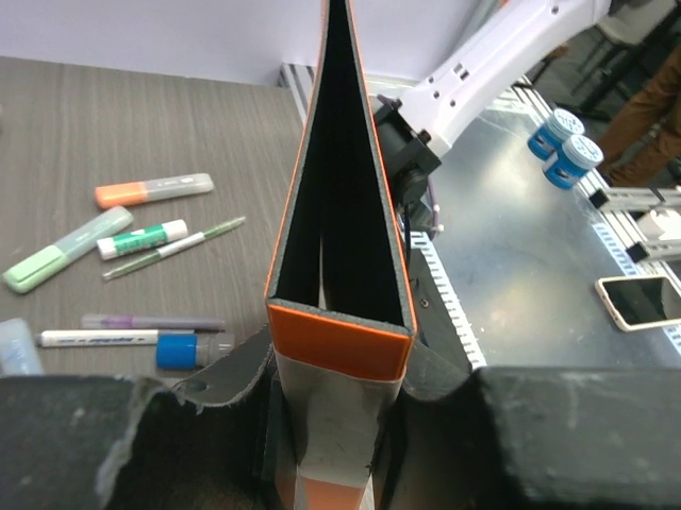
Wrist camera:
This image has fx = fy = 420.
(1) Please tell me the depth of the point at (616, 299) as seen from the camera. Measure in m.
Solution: Around 0.599 metres.
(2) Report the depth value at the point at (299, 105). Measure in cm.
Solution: Around 62.3 centimetres.
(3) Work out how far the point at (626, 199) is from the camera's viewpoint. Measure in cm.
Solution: Around 74.4 centimetres.
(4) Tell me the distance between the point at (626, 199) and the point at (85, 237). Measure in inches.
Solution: Around 32.9 inches.
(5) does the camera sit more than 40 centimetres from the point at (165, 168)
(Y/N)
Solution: Y.
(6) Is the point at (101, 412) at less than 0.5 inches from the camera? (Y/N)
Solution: N.
